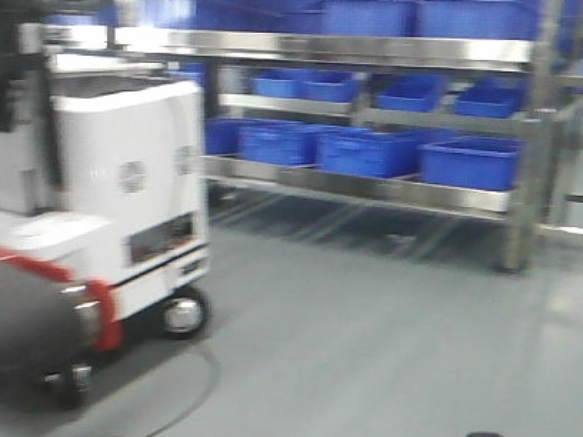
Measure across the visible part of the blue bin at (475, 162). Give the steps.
Actual span ≈ 36.4 cm
Edges: (421, 157), (516, 166)
Span in the image = √((516 - 421)² + (166 - 157)²) = 95 px
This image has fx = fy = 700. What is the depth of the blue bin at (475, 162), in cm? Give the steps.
Distance from the camera = focal length · actual span / span in the image = 700 · 36.4 / 95 = 268.2 cm
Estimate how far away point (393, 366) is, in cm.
220.4
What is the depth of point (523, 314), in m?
2.532
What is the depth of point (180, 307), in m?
2.292
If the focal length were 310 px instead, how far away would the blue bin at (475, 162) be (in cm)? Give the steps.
Distance from the camera = focal length · actual span / span in the image = 310 · 36.4 / 95 = 118.8 cm
